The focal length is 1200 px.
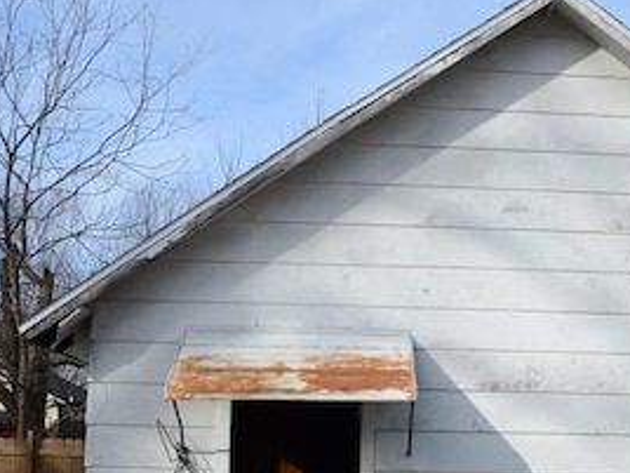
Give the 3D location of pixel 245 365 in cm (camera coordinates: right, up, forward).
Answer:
(-52, -97, 904)

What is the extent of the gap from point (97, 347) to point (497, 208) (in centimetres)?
333

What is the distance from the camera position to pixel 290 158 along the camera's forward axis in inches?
368

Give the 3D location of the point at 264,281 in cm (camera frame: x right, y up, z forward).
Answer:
(-39, -36, 955)

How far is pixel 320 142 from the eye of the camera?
9401 millimetres

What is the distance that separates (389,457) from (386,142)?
2517 mm

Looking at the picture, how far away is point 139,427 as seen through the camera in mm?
9353

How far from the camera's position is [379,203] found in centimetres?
964

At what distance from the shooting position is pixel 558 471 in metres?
9.27

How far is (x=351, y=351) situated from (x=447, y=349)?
81cm

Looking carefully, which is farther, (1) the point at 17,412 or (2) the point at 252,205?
(1) the point at 17,412

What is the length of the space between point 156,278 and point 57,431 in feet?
84.1

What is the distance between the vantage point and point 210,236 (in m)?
9.57

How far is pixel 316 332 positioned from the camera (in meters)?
9.50

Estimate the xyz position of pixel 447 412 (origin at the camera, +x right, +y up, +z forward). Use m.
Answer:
(1.05, -1.39, 9.37)

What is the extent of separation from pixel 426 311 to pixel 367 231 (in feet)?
2.59

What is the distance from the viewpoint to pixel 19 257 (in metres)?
22.5

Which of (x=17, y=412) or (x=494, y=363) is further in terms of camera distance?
(x=17, y=412)

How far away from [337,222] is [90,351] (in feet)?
7.11

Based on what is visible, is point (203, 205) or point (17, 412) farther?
point (17, 412)

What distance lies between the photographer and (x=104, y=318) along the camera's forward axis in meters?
9.46
